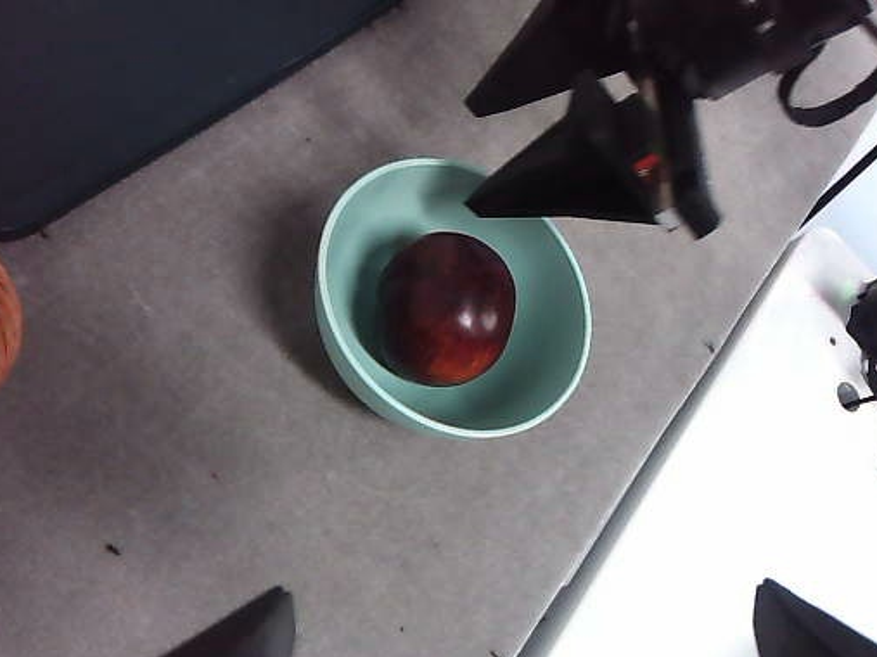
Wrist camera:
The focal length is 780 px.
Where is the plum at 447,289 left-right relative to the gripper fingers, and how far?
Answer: Looks like 3.3 cm to the left.
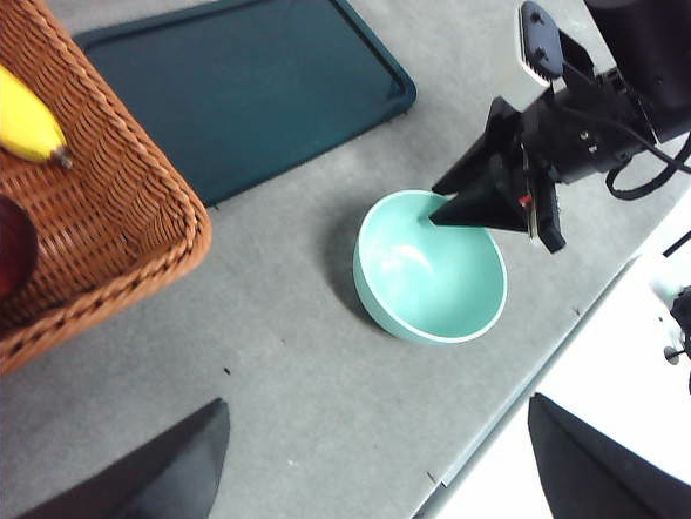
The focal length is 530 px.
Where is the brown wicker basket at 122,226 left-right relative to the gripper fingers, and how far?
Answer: Looks like 16.7 cm to the left.
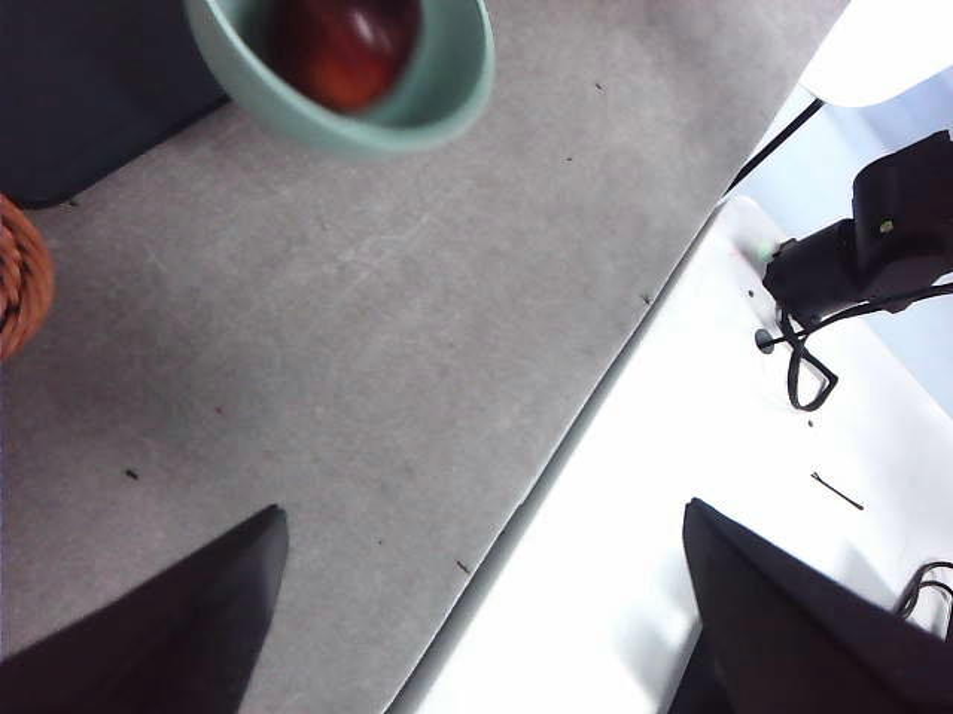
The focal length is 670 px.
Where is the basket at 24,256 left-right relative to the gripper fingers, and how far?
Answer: Looks like 15.8 cm to the left.
